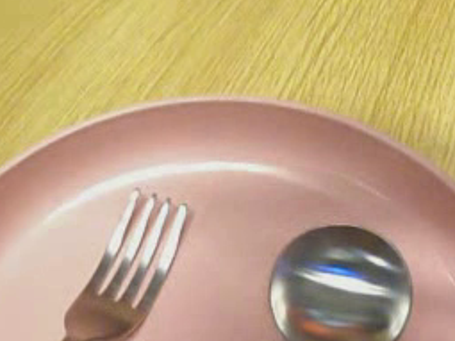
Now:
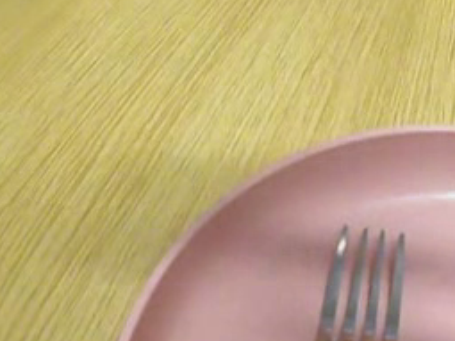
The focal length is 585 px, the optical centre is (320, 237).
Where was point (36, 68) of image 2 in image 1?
out of view
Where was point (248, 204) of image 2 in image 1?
[32, 169]
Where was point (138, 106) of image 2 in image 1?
[5, 75]
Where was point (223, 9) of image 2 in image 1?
out of view
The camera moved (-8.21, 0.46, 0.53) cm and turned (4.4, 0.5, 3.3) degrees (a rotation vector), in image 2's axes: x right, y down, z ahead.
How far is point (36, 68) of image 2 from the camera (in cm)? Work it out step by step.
Same point in image 1: out of view, so can't triangulate
Depth by eye ~ 27.4 cm
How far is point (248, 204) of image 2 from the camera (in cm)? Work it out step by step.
Same point in image 1: (32, 169)
Lens distortion: too large to triangulate
Depth by eye ~ 18.4 cm
